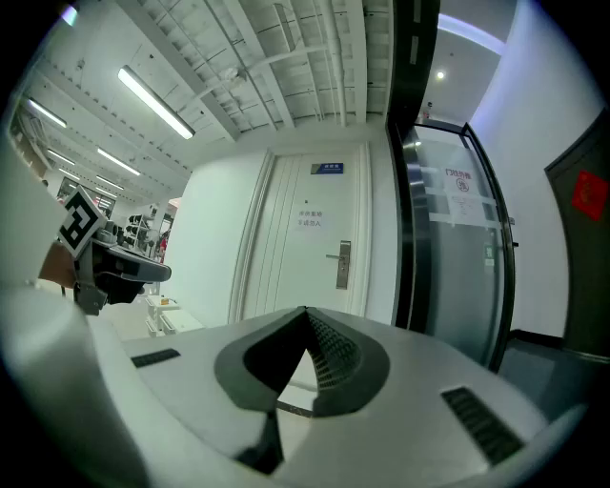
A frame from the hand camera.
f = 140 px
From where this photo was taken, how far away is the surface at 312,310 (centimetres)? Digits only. 9.9
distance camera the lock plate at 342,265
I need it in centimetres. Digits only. 100.1
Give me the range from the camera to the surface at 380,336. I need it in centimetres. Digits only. 6.3
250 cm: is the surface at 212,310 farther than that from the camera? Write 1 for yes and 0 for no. 0
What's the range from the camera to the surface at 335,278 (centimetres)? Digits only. 99.3
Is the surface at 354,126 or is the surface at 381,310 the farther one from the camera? surface at 354,126
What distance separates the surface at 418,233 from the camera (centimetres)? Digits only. 74.2
